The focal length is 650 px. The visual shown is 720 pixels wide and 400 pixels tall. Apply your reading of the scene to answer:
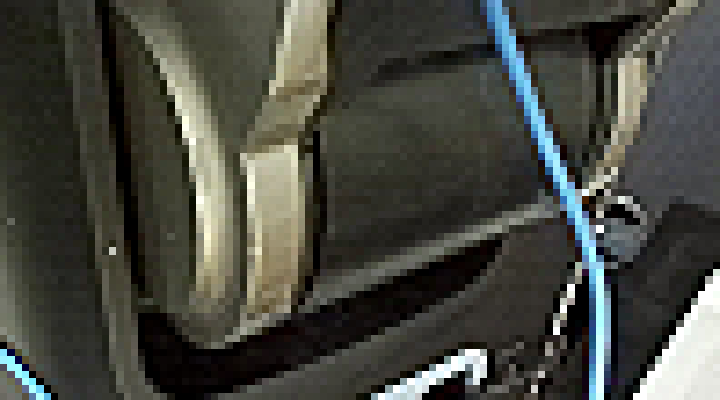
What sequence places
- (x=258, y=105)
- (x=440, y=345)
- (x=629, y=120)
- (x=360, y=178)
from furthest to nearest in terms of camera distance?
(x=440, y=345) → (x=629, y=120) → (x=360, y=178) → (x=258, y=105)

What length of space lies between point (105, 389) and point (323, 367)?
0.296 feet

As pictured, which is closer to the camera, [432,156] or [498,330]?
[432,156]

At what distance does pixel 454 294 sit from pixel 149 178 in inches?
7.04

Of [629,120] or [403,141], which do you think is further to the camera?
[629,120]

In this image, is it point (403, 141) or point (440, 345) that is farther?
point (440, 345)

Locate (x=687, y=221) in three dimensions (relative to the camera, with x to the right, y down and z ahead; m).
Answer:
(0.424, 0.029, 0.936)

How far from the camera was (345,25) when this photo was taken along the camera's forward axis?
0.463ft

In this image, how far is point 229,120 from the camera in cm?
15.3

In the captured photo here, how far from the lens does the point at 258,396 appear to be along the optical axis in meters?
0.255

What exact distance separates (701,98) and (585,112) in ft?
3.839

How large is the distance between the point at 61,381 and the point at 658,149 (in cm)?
118.1

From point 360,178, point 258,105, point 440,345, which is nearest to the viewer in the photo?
point 258,105

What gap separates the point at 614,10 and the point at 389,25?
86 millimetres

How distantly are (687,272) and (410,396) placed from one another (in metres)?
0.672

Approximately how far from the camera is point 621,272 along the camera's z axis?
0.941m

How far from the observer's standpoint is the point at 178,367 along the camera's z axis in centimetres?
24.7

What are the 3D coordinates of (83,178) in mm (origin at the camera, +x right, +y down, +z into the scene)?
(-82, -6, 183)

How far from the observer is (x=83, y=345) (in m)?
0.214

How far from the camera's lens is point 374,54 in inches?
5.96

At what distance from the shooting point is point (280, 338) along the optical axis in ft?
0.915

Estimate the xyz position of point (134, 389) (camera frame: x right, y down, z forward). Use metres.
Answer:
(-0.078, 0.066, 0.216)

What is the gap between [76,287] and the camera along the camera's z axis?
20.4 cm
